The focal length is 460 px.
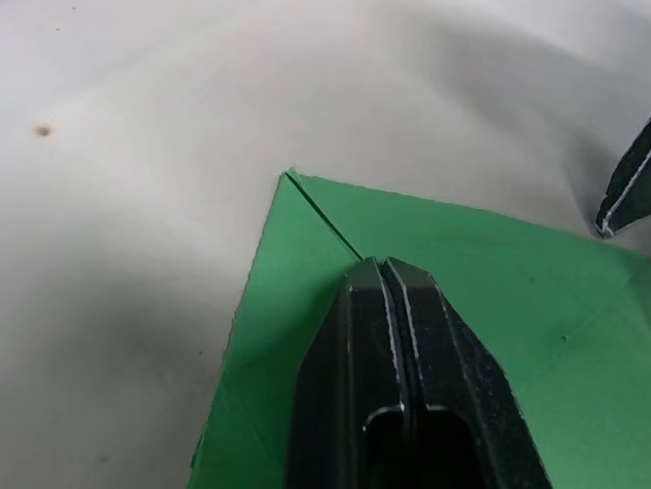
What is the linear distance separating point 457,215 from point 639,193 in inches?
1.93

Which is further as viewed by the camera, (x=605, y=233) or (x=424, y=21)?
(x=424, y=21)

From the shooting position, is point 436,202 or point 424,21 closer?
point 436,202

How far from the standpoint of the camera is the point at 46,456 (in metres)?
0.08

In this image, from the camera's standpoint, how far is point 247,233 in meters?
0.11

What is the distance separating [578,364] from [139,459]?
0.293 ft

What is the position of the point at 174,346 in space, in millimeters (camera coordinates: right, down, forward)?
(-29, 20, 90)

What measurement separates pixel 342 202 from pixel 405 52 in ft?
0.25

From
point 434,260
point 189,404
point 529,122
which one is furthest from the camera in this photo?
point 529,122

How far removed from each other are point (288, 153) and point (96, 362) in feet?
0.22

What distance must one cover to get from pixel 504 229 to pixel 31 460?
4.34 inches

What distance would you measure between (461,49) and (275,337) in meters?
0.13

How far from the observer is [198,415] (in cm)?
8.3

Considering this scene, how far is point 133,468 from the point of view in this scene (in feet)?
0.25

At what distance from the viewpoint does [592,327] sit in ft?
0.34

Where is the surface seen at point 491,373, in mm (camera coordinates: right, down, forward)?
(23, 18, 63)

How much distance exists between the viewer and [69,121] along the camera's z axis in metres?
0.12

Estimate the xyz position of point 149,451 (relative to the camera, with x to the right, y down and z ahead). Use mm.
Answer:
(-30, 35, 79)

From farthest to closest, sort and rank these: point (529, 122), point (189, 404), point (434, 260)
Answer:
point (529, 122) > point (434, 260) > point (189, 404)

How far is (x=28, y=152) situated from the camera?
0.375 ft

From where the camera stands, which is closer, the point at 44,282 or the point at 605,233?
the point at 44,282

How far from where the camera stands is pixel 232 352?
0.297ft

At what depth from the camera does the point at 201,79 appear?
13.8 cm
